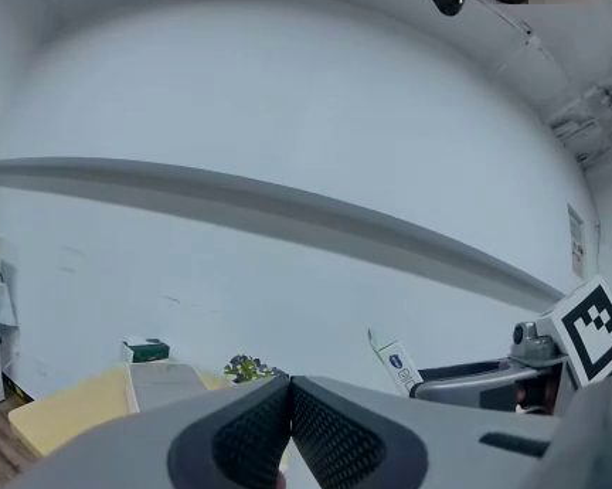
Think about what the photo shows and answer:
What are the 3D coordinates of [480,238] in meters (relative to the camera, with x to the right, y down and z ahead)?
(0.763, -0.045, 0.813)

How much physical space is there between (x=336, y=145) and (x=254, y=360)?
2.657ft

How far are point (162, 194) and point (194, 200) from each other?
6.28 inches

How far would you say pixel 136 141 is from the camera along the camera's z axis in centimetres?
67.5

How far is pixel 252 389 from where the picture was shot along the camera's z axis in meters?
0.082

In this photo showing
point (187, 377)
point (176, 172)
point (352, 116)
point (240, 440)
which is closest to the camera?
point (240, 440)

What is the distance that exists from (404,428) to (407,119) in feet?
3.516

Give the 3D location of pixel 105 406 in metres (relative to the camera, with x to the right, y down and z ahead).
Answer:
(-0.484, 0.380, 0.296)

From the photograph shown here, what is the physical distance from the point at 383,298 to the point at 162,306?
0.923 metres

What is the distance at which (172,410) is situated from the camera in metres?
0.052

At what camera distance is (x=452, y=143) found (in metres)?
0.863

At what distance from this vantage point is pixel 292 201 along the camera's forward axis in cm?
84.6

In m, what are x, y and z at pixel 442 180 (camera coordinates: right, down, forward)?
(0.567, -0.274, 0.820)

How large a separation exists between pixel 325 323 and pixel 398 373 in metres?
0.686

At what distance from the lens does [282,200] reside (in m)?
0.859

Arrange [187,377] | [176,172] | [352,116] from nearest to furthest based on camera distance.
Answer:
[187,377] → [176,172] → [352,116]

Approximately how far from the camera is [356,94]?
32.47 inches

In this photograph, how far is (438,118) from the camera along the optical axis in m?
0.873

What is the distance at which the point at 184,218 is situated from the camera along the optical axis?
2.637 ft

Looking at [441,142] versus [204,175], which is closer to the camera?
[204,175]

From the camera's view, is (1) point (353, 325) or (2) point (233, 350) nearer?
(2) point (233, 350)

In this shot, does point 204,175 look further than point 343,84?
No

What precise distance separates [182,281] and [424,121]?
1.239 metres
